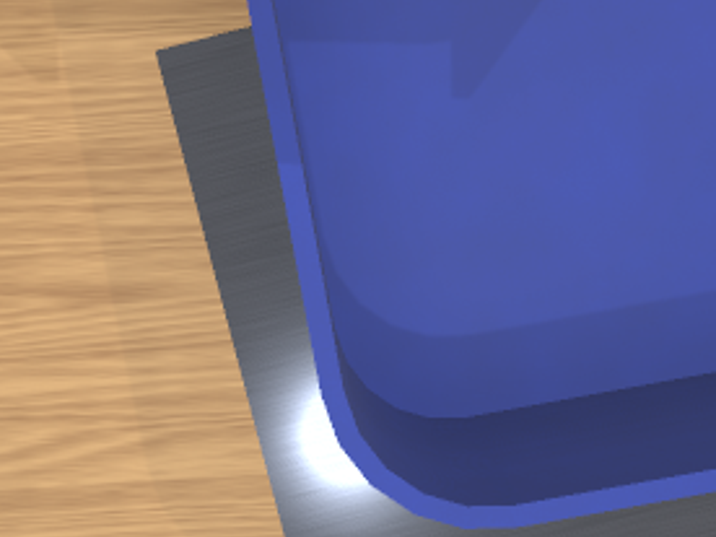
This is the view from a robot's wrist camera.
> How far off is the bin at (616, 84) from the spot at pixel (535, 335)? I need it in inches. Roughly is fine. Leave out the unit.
3
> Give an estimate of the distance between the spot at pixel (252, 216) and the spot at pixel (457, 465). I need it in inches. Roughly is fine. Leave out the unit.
4
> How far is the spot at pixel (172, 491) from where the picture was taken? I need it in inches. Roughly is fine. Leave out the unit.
11
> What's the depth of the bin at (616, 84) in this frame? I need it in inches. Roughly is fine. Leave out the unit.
11
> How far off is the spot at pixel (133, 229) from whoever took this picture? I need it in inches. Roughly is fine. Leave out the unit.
11
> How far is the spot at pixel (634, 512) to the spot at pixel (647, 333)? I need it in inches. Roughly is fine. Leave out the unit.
2
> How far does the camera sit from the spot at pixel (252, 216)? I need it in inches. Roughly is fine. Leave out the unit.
11
